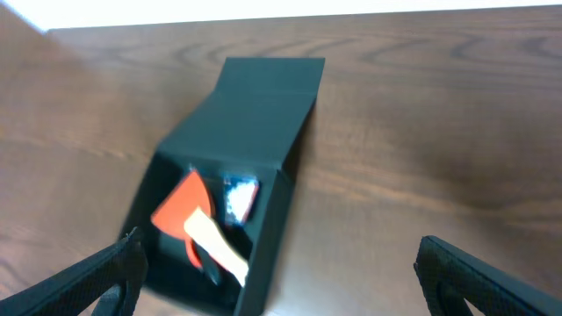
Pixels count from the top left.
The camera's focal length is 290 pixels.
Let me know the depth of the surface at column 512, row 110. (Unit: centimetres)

It's 37.8 cm away.

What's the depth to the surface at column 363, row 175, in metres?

I'd say 0.399 m.

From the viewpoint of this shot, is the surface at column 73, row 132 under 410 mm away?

No.

